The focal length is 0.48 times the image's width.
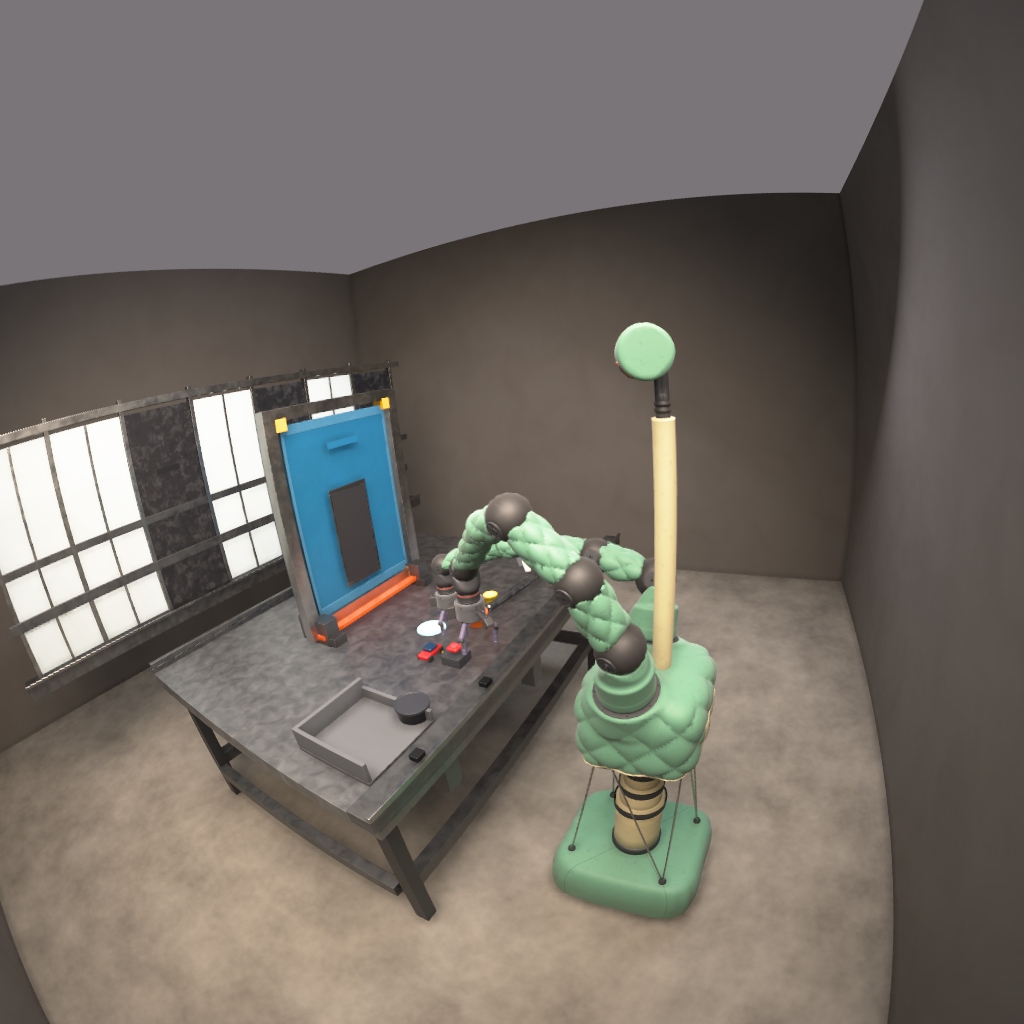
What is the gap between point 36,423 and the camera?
2100 millimetres

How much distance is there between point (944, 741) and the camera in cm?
104.3

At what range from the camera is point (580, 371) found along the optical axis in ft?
12.525

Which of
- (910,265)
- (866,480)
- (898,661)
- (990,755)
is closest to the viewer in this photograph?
(990,755)

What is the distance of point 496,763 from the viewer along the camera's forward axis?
1.806 m

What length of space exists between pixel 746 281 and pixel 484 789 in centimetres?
355.1

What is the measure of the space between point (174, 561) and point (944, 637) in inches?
135.85

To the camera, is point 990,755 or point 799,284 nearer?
point 990,755

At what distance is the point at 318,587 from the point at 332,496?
38.3cm

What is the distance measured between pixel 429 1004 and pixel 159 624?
6.870 feet

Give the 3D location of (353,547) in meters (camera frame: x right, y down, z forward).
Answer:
(-0.693, 0.155, 2.049)

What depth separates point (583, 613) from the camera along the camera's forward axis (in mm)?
931

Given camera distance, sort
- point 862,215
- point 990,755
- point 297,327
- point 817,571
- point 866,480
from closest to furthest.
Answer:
point 990,755
point 862,215
point 866,480
point 817,571
point 297,327

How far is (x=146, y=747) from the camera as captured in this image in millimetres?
2090

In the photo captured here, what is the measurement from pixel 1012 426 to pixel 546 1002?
218.7 cm

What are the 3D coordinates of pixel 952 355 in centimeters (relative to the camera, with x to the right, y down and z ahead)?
(161.8, -57.5, 120.0)

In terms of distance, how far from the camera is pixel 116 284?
8.096 feet

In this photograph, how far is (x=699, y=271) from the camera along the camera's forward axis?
312.6 cm

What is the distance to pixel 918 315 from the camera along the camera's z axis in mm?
1487

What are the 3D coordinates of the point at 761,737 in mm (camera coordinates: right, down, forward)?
(1214, 1098, 1979)

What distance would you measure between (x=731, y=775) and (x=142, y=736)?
3299 mm

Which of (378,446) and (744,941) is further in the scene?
(378,446)

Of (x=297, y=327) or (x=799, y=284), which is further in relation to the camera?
(x=297, y=327)
